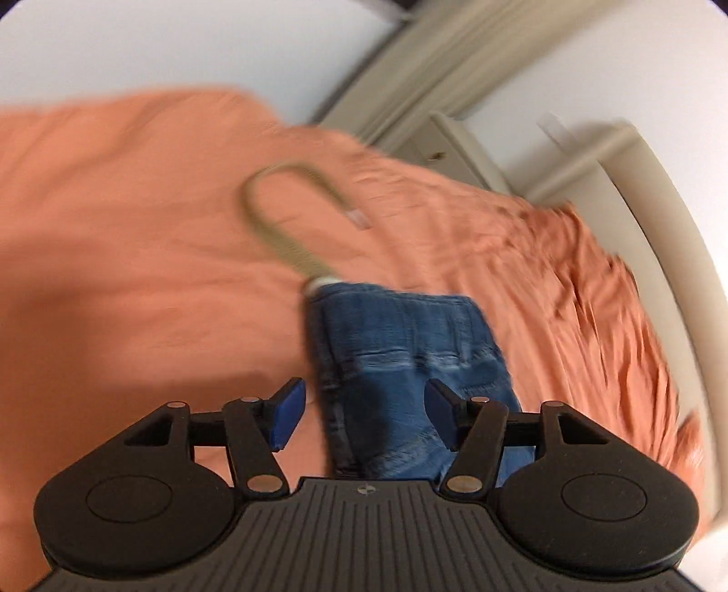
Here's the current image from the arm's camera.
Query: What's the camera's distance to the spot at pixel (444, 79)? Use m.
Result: approx. 0.96 meters
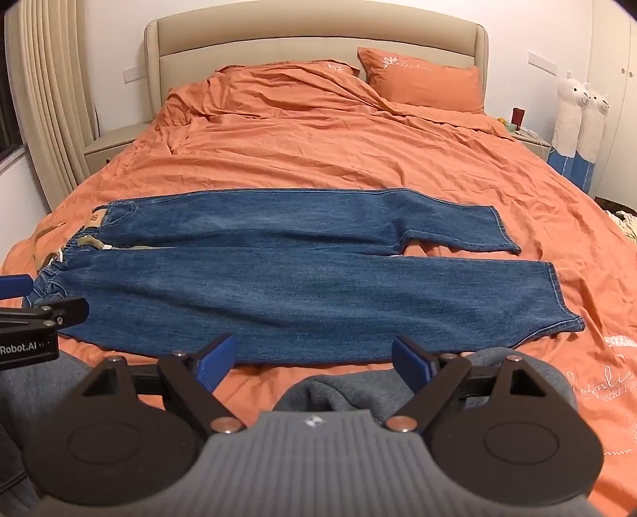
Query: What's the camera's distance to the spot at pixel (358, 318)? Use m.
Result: approx. 0.35 meters
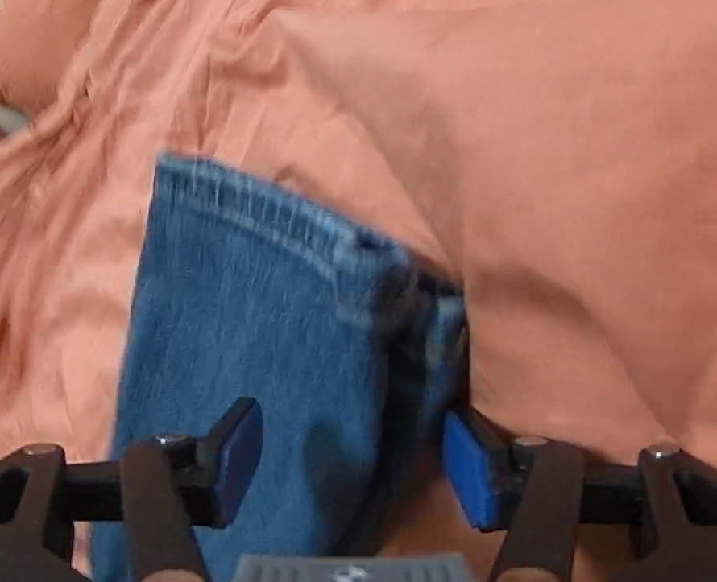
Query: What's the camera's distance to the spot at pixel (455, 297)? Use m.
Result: approx. 0.13 meters
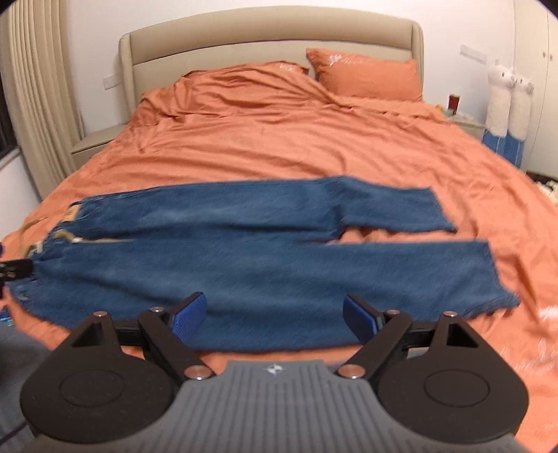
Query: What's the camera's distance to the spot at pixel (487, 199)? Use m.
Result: approx. 0.52 meters
